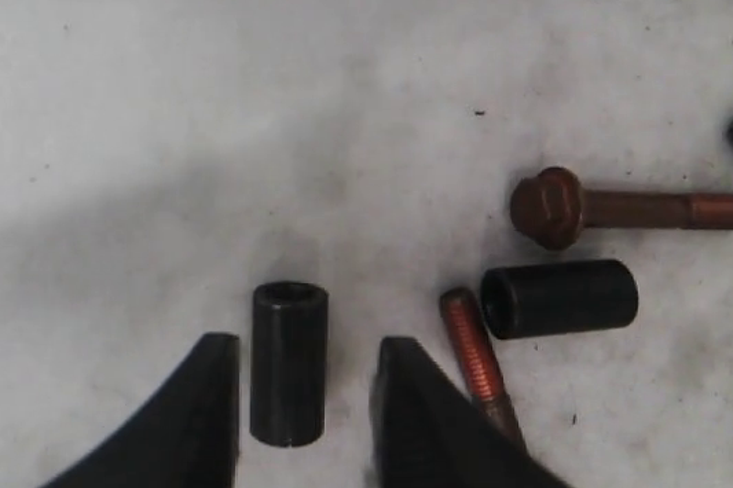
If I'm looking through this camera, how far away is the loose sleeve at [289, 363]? The depth is 5.8 inches.
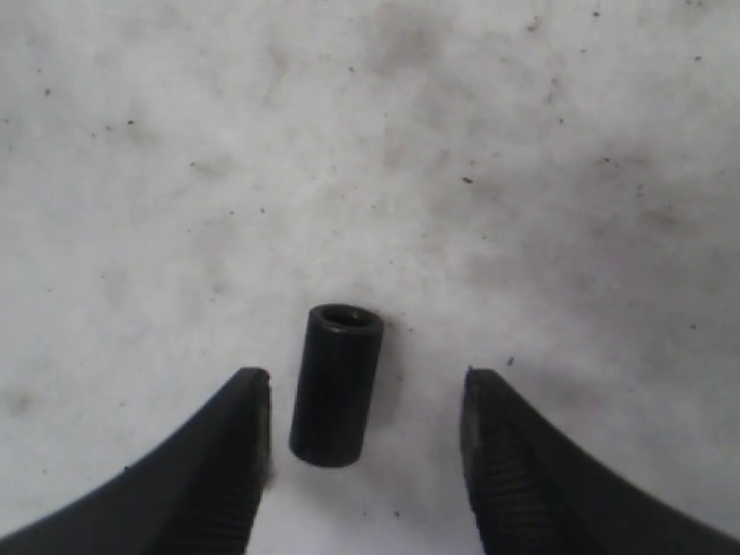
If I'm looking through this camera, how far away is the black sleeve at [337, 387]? The depth is 5.1 inches.
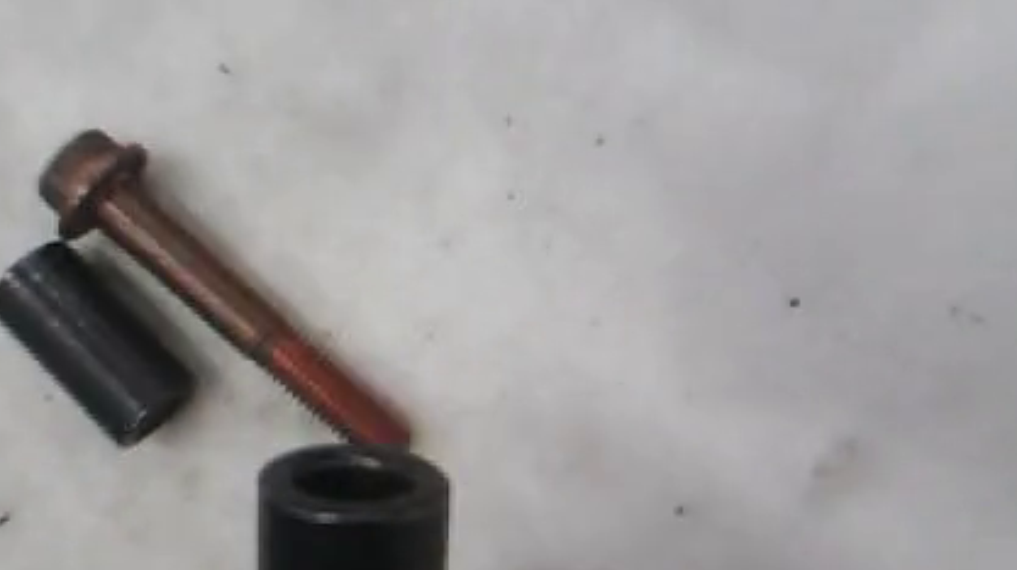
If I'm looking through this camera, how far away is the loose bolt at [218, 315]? The depth is 7.3 inches.
